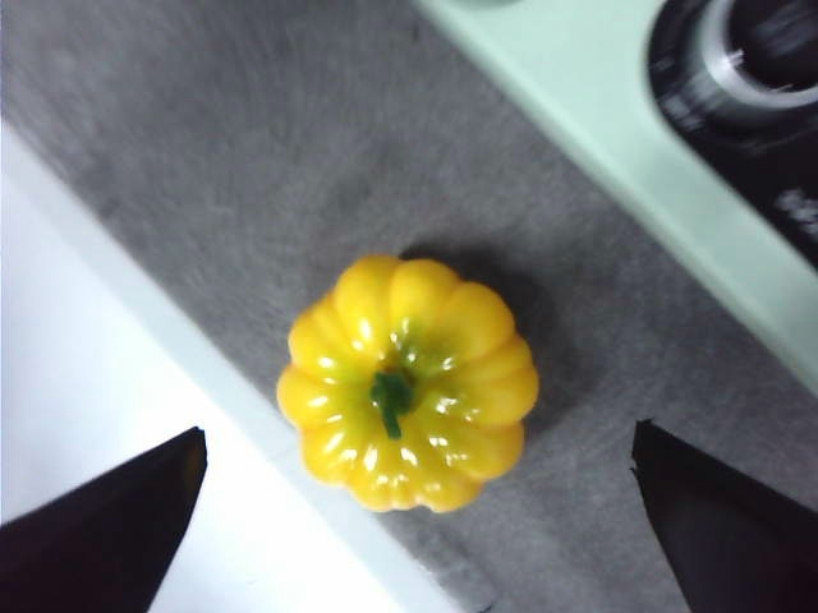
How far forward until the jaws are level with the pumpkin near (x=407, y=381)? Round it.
5cm
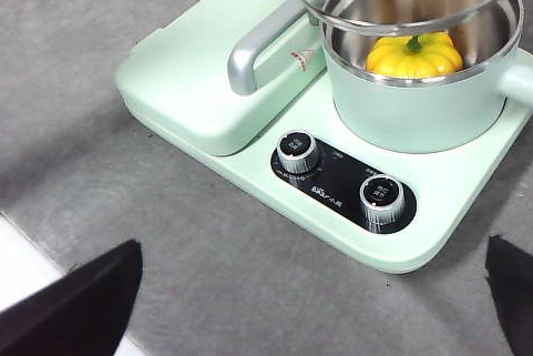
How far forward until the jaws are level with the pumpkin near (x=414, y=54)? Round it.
31cm
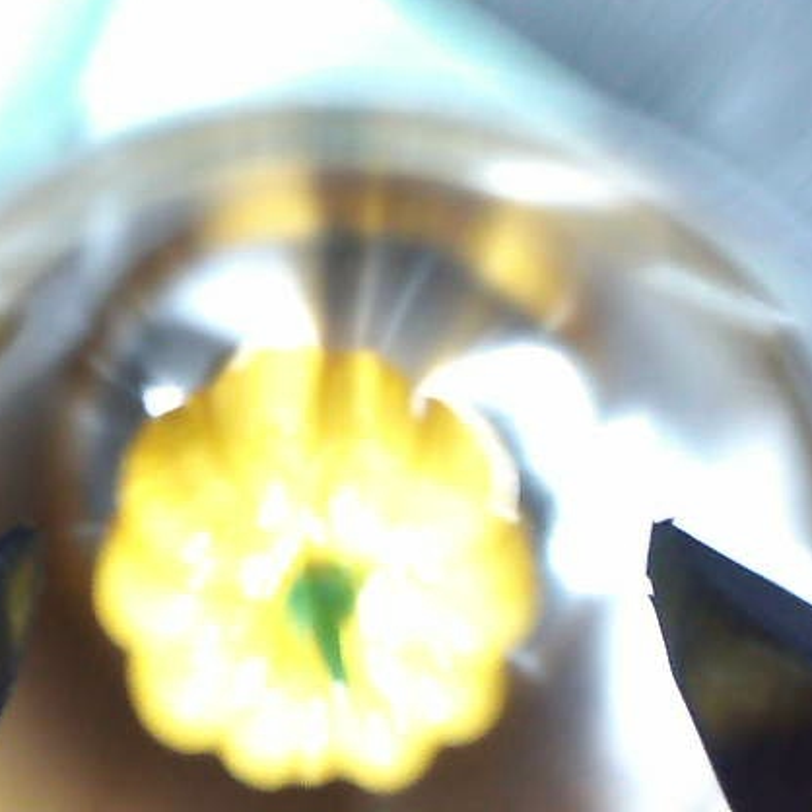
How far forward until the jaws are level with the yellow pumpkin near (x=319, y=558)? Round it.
2cm
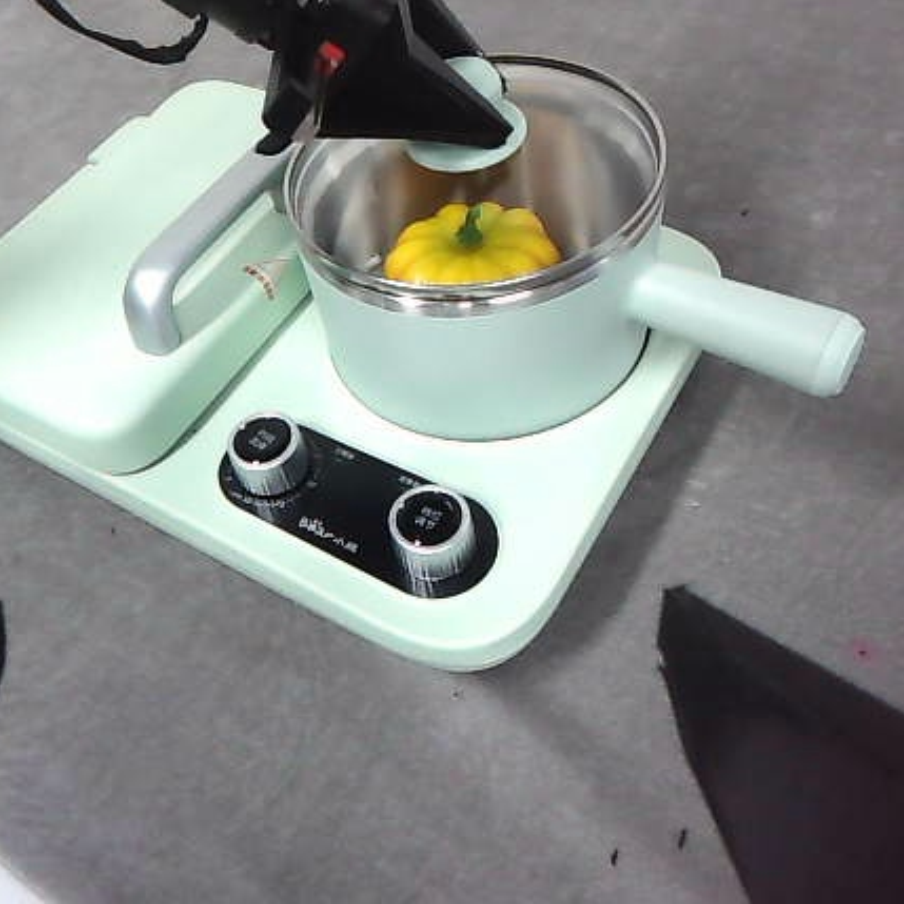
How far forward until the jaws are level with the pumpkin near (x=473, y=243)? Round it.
31cm
